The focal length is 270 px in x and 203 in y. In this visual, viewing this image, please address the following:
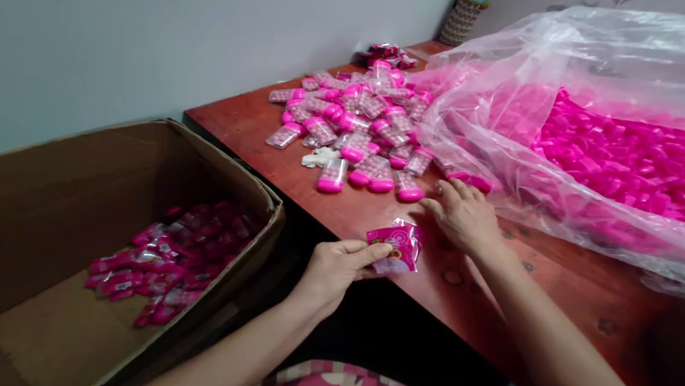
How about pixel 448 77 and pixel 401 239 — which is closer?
pixel 401 239

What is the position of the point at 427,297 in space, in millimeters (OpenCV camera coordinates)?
(109, 171, 352)

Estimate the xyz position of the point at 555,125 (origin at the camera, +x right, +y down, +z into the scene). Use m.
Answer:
(0.360, -0.149, 0.397)

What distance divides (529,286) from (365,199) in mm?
244

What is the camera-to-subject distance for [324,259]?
11.89 inches

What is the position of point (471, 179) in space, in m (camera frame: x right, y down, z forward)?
(0.222, -0.029, 0.438)

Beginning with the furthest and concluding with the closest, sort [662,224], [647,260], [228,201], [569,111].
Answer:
1. [228,201]
2. [569,111]
3. [647,260]
4. [662,224]

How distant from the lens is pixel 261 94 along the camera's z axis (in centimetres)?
53.2

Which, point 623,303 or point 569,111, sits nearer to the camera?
point 623,303

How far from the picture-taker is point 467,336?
32.9 centimetres

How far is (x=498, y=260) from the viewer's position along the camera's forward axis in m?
0.292

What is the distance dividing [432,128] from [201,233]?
65.3cm

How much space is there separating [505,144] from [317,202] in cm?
29.3

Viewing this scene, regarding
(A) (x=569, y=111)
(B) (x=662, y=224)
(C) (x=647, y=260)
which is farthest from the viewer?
(A) (x=569, y=111)

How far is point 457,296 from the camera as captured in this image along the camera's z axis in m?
0.348

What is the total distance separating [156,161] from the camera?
0.563 metres

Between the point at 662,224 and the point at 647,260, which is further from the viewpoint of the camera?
the point at 647,260

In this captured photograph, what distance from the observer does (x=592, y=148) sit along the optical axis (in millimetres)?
378

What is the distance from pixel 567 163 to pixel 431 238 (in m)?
0.267

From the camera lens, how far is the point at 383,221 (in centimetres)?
39.9

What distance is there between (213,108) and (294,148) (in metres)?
0.198

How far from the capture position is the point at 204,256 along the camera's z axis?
755mm

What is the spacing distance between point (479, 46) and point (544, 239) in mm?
424
